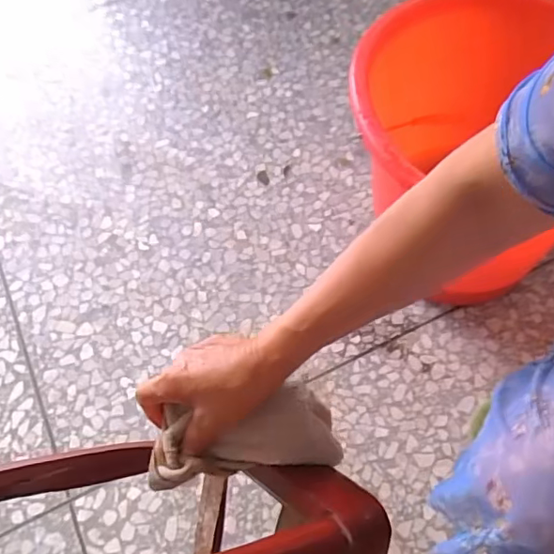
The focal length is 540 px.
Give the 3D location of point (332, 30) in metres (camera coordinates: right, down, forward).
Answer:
(0.121, -0.499, 1.151)

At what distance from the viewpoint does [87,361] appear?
84.6 cm

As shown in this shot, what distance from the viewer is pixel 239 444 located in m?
0.459

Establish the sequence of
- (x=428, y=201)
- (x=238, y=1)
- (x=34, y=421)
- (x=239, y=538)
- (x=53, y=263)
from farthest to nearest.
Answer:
(x=238, y=1), (x=53, y=263), (x=34, y=421), (x=239, y=538), (x=428, y=201)

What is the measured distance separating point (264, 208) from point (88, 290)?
12.39 inches

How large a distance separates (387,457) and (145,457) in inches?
15.10

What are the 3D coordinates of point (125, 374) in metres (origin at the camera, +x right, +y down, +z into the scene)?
(-0.221, 0.148, 0.822)

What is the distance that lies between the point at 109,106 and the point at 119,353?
51.9cm

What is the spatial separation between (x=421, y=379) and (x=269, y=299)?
0.265 metres

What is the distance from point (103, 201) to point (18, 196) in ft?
0.511

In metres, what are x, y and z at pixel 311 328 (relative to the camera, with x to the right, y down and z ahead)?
(0.028, 0.041, 0.411)

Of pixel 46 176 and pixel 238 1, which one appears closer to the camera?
pixel 46 176

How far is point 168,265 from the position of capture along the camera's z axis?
91.0 centimetres

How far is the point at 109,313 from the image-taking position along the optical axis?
0.881 metres

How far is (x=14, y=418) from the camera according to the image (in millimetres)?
812

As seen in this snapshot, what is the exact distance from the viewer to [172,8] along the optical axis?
4.075 ft

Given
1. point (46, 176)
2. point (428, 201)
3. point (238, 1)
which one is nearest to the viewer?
point (428, 201)

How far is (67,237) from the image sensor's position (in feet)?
3.175

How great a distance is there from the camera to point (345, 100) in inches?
41.22

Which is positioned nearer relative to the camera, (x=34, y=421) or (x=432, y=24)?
(x=432, y=24)

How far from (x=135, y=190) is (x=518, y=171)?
0.804 m

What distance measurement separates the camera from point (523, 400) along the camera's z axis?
1.108 ft

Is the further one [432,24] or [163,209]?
[163,209]
